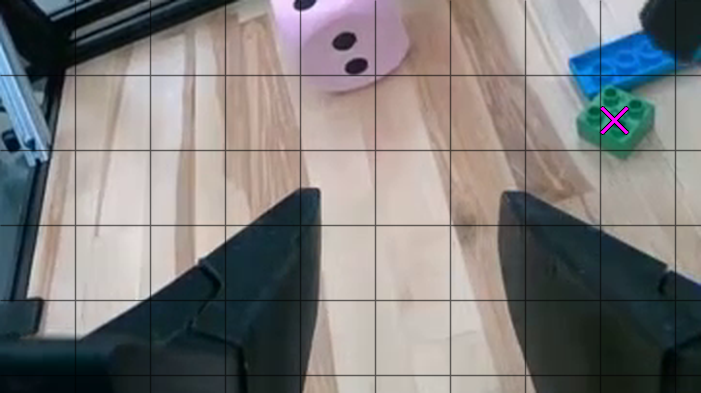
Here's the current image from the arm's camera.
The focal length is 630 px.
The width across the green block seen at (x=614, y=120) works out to 0.038m.
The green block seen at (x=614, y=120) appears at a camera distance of 0.365m.
